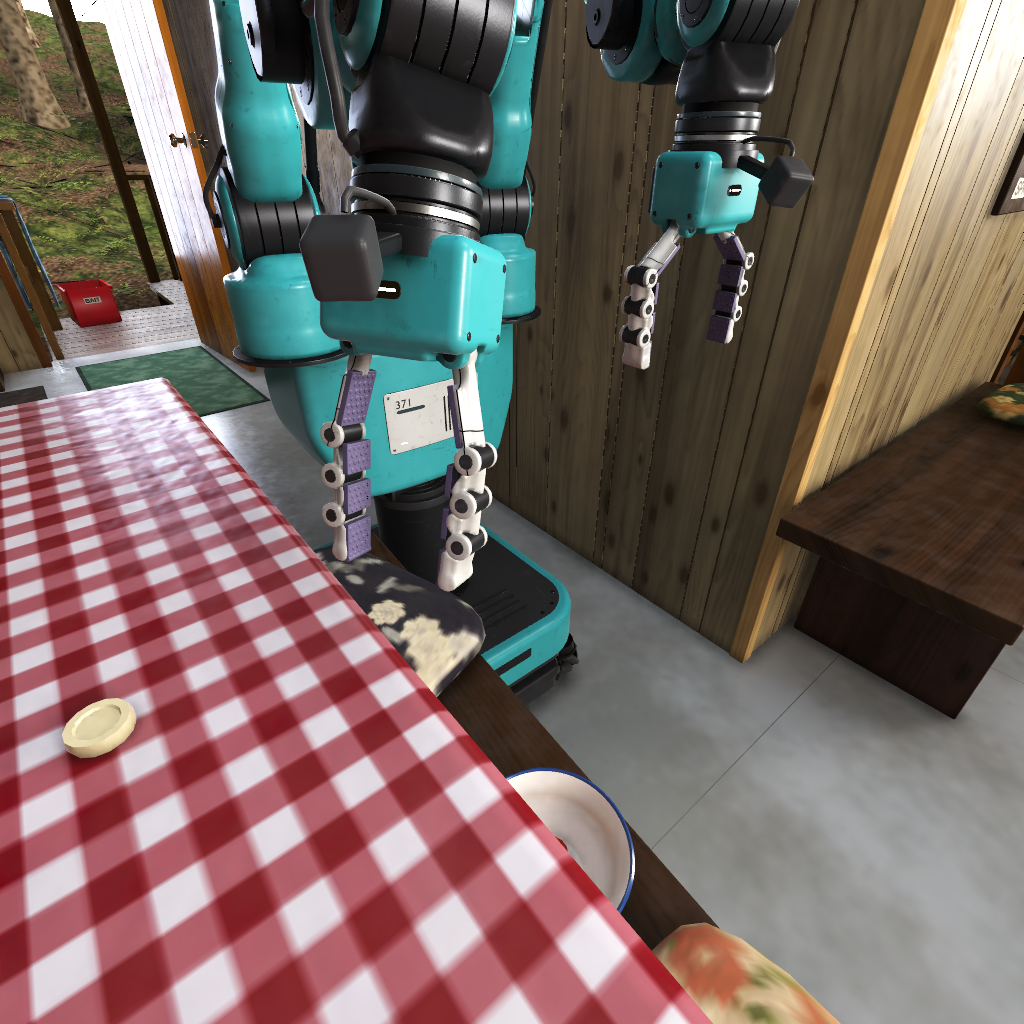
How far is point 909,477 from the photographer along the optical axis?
1161mm

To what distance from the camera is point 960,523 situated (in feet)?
3.33

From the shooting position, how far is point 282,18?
0.931 ft

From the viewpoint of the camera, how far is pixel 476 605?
1.14 meters

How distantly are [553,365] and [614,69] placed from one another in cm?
99.9

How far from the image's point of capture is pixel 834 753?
111.8cm

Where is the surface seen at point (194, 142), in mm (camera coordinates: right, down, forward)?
(-1453, -1691, 2524)

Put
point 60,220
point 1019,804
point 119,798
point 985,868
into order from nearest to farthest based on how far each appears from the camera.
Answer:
1. point 119,798
2. point 985,868
3. point 1019,804
4. point 60,220

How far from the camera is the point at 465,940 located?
0.699ft

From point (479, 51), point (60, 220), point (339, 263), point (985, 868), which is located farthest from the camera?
point (60, 220)

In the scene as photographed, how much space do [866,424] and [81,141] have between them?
52.351ft

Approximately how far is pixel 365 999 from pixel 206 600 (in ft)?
0.87

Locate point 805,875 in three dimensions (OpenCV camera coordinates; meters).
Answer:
(0.493, 0.611, 0.927)

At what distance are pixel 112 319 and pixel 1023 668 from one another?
17.374ft

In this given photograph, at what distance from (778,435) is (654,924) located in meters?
0.86

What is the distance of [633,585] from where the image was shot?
153.4 cm

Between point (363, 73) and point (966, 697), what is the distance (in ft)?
4.84

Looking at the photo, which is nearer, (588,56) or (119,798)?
(119,798)

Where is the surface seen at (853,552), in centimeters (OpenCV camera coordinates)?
(58.5, 6.9, 94.5)

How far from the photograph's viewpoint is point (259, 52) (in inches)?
11.48

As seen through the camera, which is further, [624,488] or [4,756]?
[624,488]

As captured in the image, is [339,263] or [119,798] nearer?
[339,263]

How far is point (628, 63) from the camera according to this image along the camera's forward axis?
0.47m
